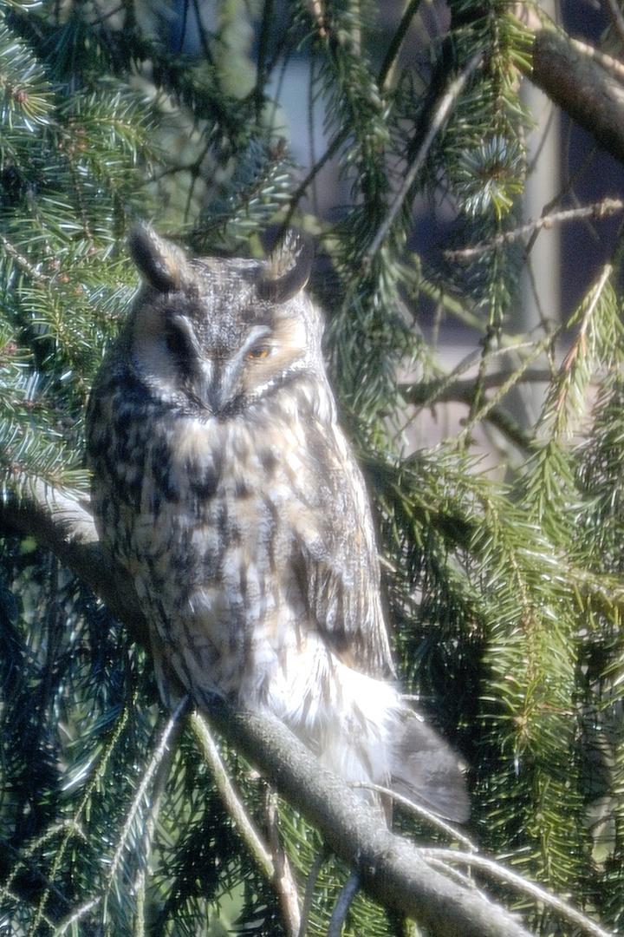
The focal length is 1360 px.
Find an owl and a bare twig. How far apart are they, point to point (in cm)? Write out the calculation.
Owl: at (250, 516), depth ≈ 65.4 cm
Bare twig: at (423, 150), depth ≈ 69.2 cm
Gap across the image ≈ 20.4 cm
Depth gap = 69.2 - 65.4 = 3.8 cm
Distance = √(gap across the image² + depth gap²) = √(20.4² + 3.8²) = 20.8 cm
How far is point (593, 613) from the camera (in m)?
0.620
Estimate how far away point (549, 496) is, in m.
0.654
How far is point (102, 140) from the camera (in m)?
0.690
